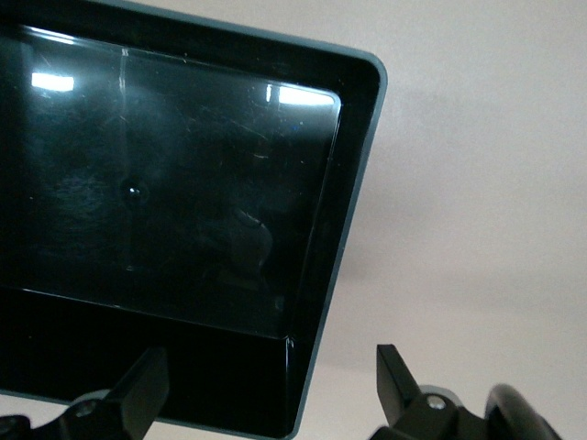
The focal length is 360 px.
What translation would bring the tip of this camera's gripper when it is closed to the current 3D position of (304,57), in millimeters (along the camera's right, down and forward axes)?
(16, -147, 24)

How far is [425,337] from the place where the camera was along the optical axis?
0.326m

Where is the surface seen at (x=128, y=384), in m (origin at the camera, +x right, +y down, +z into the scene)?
(-0.056, 0.055, 0.118)

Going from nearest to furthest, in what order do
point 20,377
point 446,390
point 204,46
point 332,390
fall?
point 204,46, point 20,377, point 446,390, point 332,390

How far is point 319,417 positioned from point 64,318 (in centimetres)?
25.3

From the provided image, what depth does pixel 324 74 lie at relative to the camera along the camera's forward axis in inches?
8.85

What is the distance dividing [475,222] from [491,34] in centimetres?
14.3

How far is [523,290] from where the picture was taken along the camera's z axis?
0.310 meters

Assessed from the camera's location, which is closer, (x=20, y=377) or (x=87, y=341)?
(x=20, y=377)

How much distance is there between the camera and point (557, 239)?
297mm

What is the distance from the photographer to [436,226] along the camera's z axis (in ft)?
0.973

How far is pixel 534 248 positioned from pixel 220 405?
0.282m

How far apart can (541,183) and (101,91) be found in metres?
0.358

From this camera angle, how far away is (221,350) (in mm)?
301

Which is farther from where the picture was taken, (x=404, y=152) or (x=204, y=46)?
(x=404, y=152)

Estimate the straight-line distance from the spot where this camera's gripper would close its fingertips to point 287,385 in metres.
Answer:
0.128

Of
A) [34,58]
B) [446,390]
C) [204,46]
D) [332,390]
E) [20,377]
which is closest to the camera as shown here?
[204,46]

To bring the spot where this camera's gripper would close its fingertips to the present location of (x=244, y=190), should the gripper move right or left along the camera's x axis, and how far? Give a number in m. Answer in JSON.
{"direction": "left", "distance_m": 0.031}

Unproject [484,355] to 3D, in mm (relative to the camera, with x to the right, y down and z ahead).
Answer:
(177, 125, 329)

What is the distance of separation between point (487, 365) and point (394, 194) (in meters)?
0.191

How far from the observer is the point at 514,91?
0.267 meters

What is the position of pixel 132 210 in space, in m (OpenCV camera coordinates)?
(-0.138, -0.009, 0.299)

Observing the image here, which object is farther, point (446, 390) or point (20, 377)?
point (446, 390)

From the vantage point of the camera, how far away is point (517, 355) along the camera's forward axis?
32.8 cm

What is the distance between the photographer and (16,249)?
312 mm

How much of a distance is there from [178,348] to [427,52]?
0.996 feet

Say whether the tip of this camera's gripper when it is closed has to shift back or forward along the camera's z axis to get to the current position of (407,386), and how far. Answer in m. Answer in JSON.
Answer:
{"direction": "back", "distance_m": 0.049}
